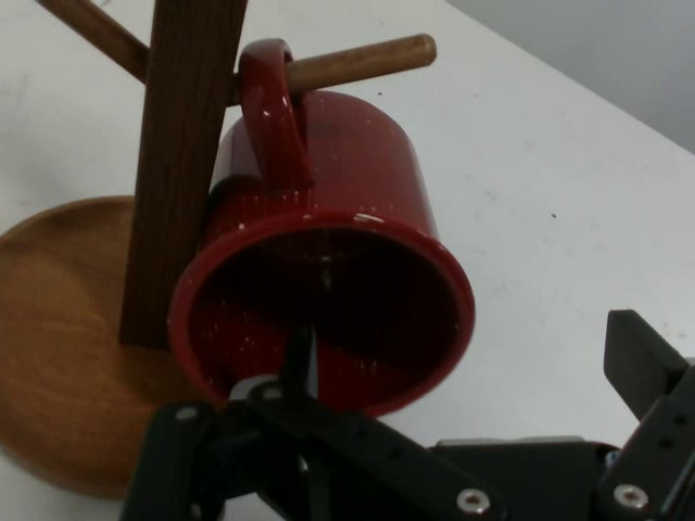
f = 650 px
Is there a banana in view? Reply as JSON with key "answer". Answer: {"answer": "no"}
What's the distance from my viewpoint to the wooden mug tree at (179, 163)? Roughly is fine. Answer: I'd say 201 mm.
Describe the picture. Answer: A red mug hangs by its handle from a peg on a wooden stand with a round base on a white surface, with black gripper parts in the foreground.
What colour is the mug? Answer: Dark red
